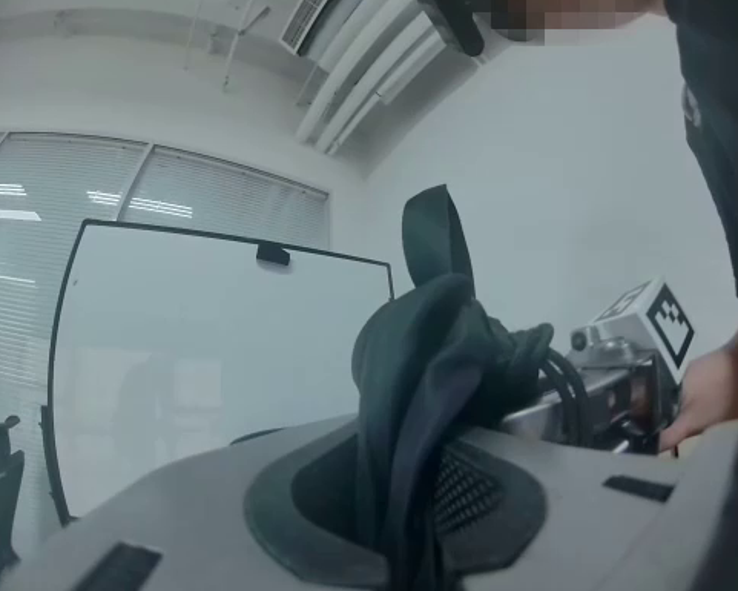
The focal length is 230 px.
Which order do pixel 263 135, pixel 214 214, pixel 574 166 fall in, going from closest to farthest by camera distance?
pixel 574 166 → pixel 214 214 → pixel 263 135

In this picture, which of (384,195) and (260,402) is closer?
(260,402)

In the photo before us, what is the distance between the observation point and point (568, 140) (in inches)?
23.81

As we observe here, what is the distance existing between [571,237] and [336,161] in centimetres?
154.6

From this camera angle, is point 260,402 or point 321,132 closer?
point 260,402

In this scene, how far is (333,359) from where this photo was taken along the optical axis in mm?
807

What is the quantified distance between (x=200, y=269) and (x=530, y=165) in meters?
1.270

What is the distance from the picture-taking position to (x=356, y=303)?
0.924 meters

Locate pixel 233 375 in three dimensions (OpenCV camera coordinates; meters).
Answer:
(-0.411, 0.238, 0.635)

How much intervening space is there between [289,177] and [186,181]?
1.906 feet

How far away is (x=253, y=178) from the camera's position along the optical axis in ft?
3.993

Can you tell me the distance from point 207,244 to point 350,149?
144.3 cm

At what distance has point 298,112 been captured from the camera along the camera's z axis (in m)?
1.492

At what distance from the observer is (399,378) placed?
0.261 feet

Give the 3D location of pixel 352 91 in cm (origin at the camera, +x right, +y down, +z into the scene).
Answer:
(-12.8, -124.2, 115.1)

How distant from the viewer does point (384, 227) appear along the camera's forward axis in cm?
142.0

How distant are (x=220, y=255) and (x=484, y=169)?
3.693 ft

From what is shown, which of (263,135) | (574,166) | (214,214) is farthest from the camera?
(263,135)

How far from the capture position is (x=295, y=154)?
1391 millimetres

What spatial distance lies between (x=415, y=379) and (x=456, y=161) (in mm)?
1258

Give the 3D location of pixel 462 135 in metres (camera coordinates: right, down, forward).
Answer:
(0.470, -0.838, 1.009)

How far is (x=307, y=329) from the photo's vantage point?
79.5 cm

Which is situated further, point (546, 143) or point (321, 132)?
point (321, 132)
